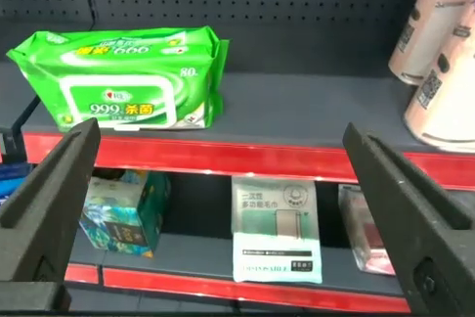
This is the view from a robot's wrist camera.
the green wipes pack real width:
10.5cm
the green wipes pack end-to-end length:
19.7cm
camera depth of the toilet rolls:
28.8cm
